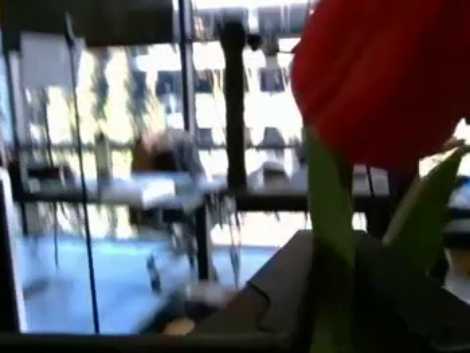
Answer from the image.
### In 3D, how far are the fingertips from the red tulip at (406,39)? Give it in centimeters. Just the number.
5.2

